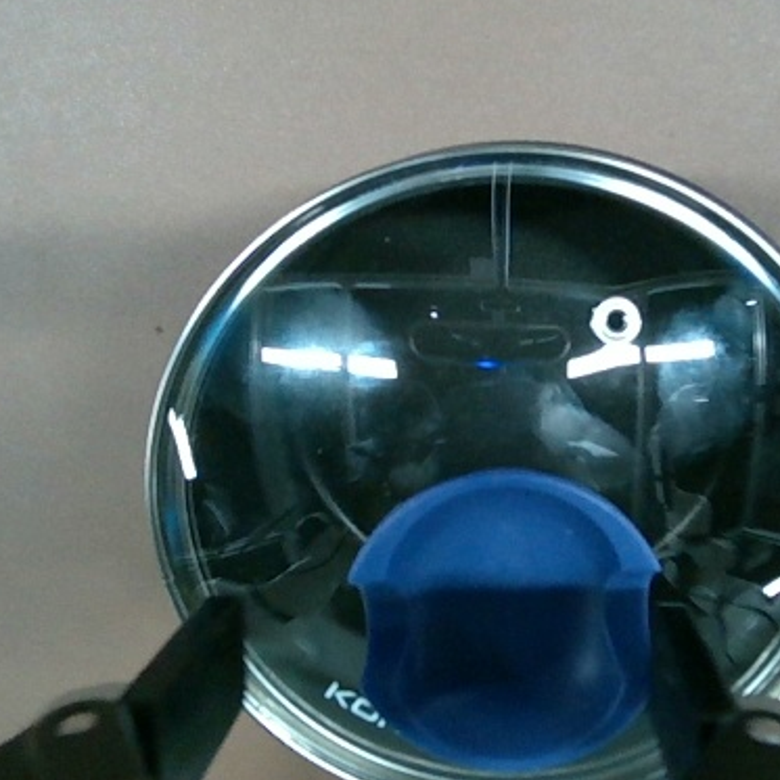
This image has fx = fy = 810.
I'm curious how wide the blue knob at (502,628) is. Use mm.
Approximately 51 mm
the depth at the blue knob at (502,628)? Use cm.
Approximately 14.8 cm
